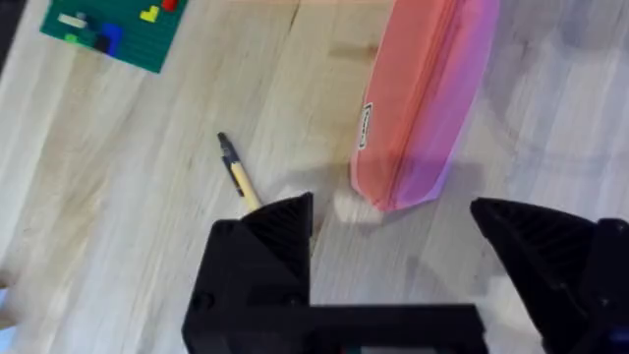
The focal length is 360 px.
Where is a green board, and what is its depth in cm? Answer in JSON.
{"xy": [134, 39], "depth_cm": 37.8}
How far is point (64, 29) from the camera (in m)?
0.40
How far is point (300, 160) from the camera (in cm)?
33.9
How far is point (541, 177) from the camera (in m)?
0.30
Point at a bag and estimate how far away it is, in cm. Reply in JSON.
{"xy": [435, 45], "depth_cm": 24.2}
